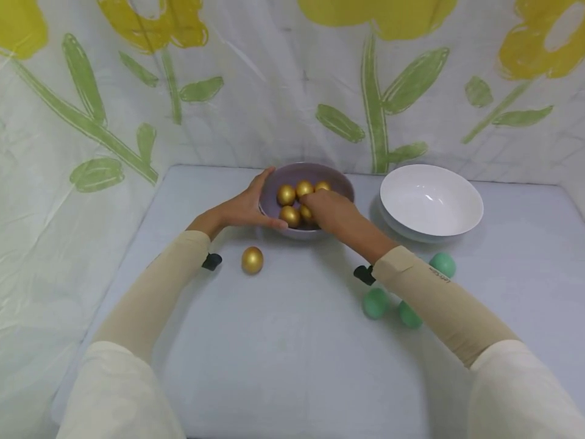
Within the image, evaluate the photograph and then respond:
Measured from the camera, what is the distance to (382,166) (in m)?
0.69

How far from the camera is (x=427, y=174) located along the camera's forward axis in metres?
0.61

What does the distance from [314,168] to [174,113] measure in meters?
0.31

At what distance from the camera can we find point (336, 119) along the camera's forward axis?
583 mm

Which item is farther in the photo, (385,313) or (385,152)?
(385,152)

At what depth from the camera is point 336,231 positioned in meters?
0.47

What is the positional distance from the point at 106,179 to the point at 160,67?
0.24 metres

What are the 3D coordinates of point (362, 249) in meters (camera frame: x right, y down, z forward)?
(0.111, 0.052, 0.449)

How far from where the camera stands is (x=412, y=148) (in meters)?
0.62

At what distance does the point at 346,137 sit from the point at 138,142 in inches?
17.26

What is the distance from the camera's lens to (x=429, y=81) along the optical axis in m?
0.48

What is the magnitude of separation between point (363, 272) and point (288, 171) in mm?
292

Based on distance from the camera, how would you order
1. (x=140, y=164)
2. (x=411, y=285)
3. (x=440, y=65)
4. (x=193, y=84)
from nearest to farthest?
(x=411, y=285) < (x=440, y=65) < (x=193, y=84) < (x=140, y=164)

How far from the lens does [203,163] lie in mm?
729

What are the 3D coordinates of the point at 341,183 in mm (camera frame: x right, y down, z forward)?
(108, -89, 631)

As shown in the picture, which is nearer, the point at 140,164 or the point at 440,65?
the point at 440,65

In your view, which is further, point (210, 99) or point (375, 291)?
point (210, 99)

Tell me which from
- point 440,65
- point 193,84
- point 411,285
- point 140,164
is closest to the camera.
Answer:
point 411,285

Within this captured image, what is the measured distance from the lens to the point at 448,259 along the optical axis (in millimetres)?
554

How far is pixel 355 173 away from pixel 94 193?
0.55 m

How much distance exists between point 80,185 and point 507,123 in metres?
0.77

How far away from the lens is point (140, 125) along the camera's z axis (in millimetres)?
609

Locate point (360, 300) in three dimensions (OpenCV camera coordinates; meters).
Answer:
(0.128, 0.167, 0.534)
